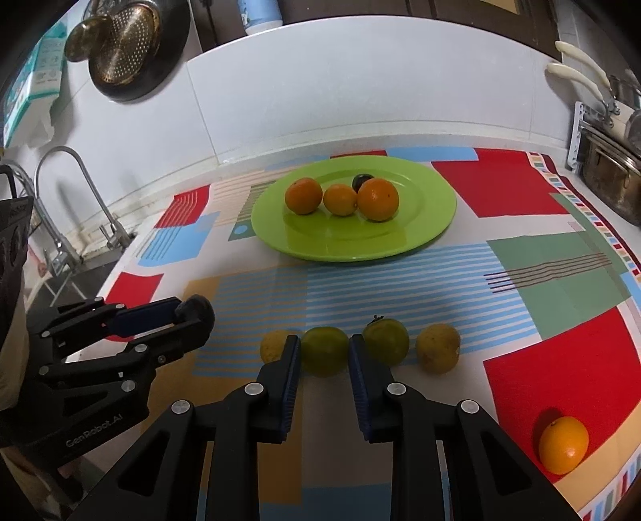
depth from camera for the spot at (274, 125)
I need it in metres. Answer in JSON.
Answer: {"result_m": 0.327}
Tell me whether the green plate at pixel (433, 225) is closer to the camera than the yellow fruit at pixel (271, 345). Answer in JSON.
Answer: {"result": false}
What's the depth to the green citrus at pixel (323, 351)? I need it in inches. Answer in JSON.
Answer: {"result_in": 4.9}
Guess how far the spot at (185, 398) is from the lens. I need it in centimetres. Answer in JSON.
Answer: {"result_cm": 13.8}
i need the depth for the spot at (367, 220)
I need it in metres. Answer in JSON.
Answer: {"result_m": 0.234}
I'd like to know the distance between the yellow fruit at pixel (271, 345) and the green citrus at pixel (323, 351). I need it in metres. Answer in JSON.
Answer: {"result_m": 0.032}
